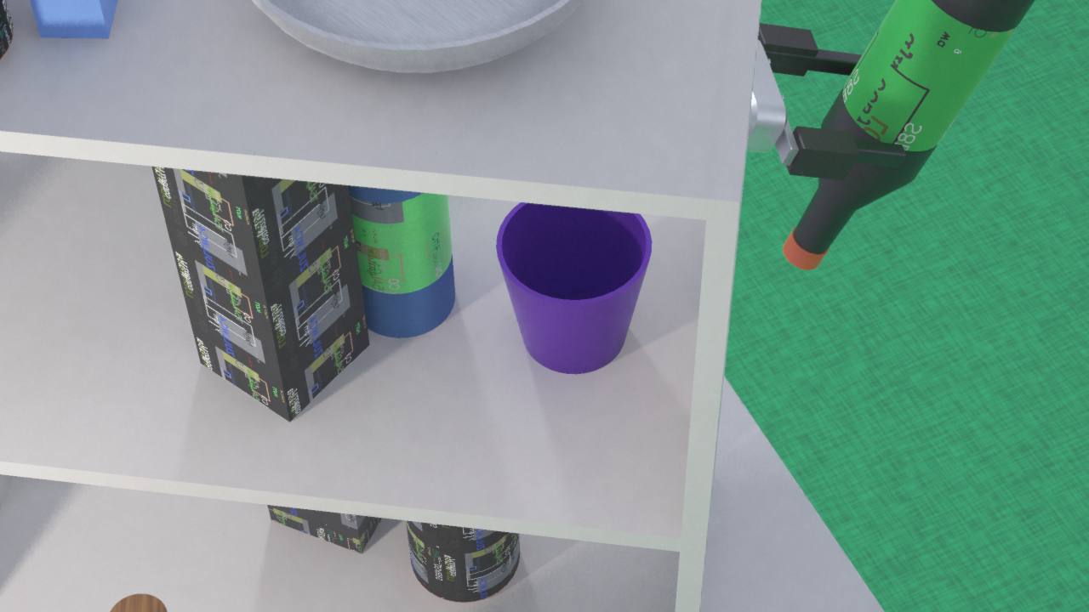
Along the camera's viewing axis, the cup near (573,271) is 1.1 m out.
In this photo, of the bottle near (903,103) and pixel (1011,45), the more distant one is pixel (1011,45).
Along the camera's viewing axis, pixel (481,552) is 1.3 m out.
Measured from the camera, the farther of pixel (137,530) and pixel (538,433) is pixel (137,530).
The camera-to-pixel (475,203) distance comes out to 1.2 m.
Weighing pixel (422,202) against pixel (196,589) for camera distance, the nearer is pixel (422,202).
